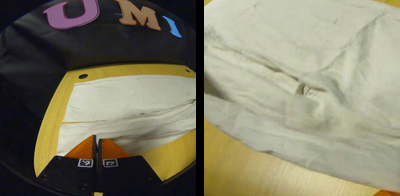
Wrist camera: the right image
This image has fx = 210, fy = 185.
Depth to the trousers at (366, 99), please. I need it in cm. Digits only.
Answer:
22.2
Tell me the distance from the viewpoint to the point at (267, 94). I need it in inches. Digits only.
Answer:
10.7
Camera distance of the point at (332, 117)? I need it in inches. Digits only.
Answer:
8.9
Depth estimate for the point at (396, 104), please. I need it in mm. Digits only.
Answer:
207
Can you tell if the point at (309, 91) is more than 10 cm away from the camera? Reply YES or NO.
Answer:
YES
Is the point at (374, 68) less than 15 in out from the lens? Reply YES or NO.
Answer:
YES
